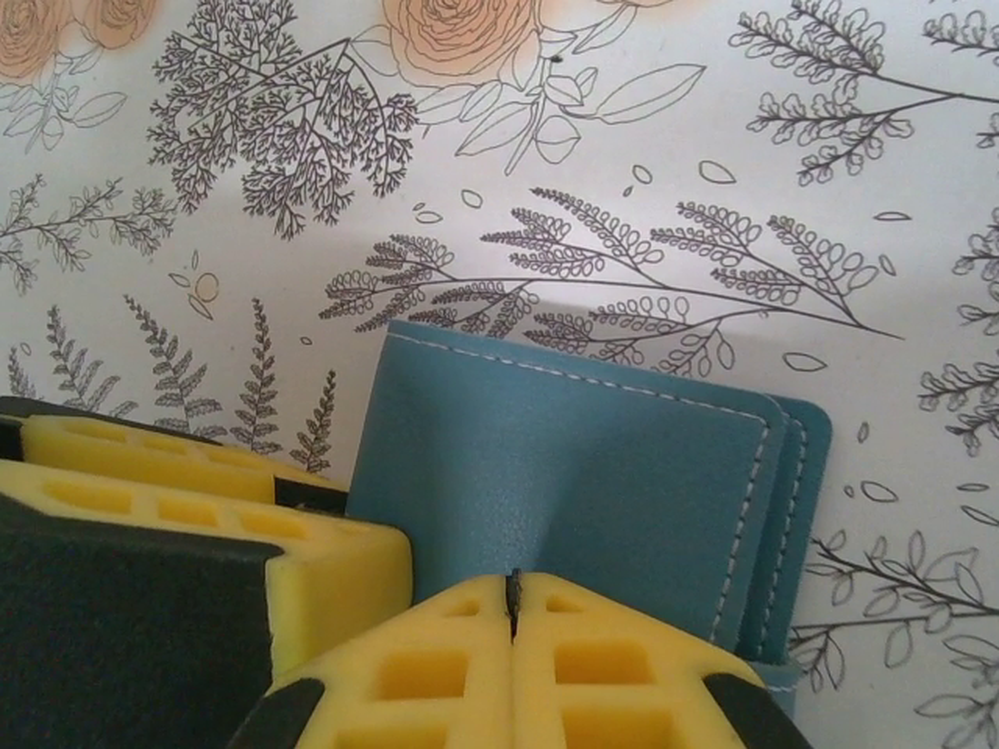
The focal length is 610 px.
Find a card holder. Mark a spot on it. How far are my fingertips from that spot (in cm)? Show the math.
Where the fingertips would meet: at (511, 606), depth ≈ 9.3 cm
Card holder: at (657, 490), depth ≈ 9.4 cm
Forward = object depth - fingertip depth = 9.4 - 9.3 = 0.1 cm
Right of the fingertips ≈ 2.3 cm
Down from the fingertips ≈ -1.8 cm
Straight-line distance = sqrt(forward^2 + right^2 + down^2) = sqrt(0.1^2 + 2.3^2 + (-1.8)^2) = 2.9 cm
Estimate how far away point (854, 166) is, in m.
0.102
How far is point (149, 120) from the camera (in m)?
0.161
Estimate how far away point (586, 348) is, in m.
0.116
